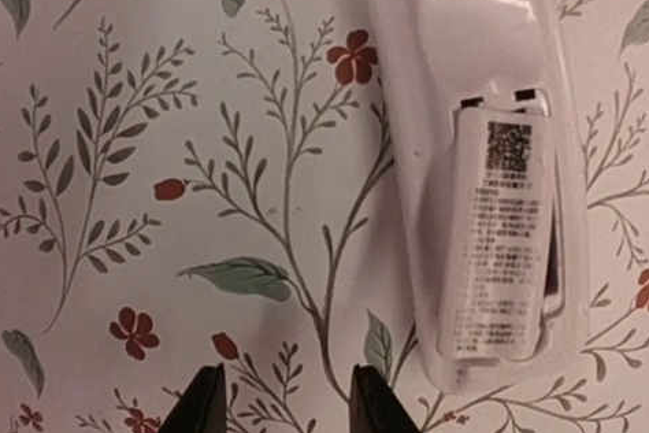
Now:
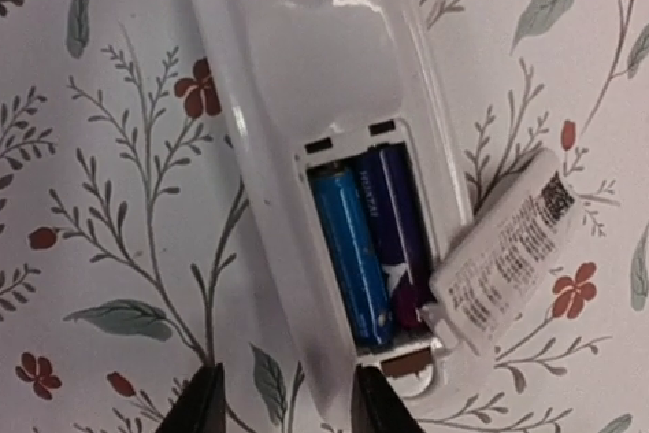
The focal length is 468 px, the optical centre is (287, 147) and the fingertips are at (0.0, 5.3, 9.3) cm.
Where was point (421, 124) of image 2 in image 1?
[555, 98]
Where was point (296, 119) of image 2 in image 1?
[455, 74]
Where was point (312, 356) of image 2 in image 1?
[438, 316]
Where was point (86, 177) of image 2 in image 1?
[228, 131]
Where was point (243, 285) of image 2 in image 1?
[370, 249]
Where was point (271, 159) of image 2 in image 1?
[427, 111]
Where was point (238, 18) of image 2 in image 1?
out of view
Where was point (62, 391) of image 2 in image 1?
[158, 350]
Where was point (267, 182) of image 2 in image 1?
[420, 134]
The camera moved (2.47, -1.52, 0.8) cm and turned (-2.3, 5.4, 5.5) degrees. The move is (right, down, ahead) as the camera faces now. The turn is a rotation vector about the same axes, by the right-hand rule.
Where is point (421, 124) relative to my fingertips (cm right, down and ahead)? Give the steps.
In image 1: (555, 98)
Lens distortion: too large to triangulate
Depth ≈ 9.4 cm
Right of the camera = (x - centre x) * depth / focal length = (421 - 287) * 9.4 / 468 = 2.7 cm
Down from the camera = (y - centre y) * depth / focal length = (124 - 147) * 9.4 / 468 = -0.5 cm
Offset = (right, down, depth) - fingertips = (2.7, -0.5, 9.4) - (0.0, 5.3, 9.3) = (2.7, -5.8, 0.1) cm
If I closed now, would that point be between the fingertips? no
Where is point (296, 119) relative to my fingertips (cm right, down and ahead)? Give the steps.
In image 1: (455, 74)
Lens distortion: too large to triangulate
Depth ≈ 9.3 cm
Right of the camera = (x - centre x) * depth / focal length = (296 - 287) * 9.3 / 468 = 0.2 cm
Down from the camera = (y - centre y) * depth / focal length = (119 - 147) * 9.3 / 468 = -0.6 cm
Offset = (right, down, depth) - fingertips = (0.2, -0.6, 9.3) - (0.0, 5.3, 9.3) = (0.2, -5.9, 0.0) cm
If I closed now, would that point be between the fingertips? no
